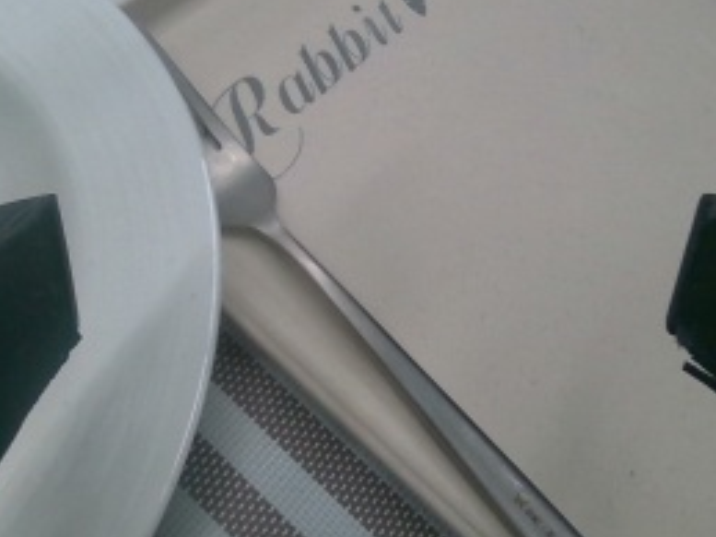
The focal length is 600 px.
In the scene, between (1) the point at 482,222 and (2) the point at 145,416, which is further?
(1) the point at 482,222

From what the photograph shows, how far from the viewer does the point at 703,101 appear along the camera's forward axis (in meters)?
0.212

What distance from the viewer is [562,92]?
7.95 inches

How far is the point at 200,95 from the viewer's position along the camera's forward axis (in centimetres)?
17.3

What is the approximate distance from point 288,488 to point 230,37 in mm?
134

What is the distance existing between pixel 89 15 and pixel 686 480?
7.61 inches

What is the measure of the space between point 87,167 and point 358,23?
10.6cm

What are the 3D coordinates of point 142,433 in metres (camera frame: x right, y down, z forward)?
(-0.041, 0.031, 0.112)

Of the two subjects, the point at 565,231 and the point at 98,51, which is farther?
the point at 565,231

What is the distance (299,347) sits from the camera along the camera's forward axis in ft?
0.501

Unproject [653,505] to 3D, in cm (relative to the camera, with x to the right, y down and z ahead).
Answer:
(7.7, 6.1, 15.8)

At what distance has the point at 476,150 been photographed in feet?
0.616

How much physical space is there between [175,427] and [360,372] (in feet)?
0.181

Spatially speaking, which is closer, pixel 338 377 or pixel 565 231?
pixel 338 377

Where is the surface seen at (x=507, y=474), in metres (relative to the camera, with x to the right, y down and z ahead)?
(0.037, 0.052, 0.151)

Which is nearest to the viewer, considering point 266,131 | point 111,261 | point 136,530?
point 136,530

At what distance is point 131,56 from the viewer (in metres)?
0.140

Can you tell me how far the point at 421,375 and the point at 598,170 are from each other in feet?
0.300

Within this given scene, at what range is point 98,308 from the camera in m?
0.124

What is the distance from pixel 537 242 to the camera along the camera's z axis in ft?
0.589

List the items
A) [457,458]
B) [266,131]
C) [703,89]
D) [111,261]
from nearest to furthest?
[111,261] → [457,458] → [266,131] → [703,89]

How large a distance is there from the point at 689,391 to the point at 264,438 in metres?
0.119

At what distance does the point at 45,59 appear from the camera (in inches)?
5.50
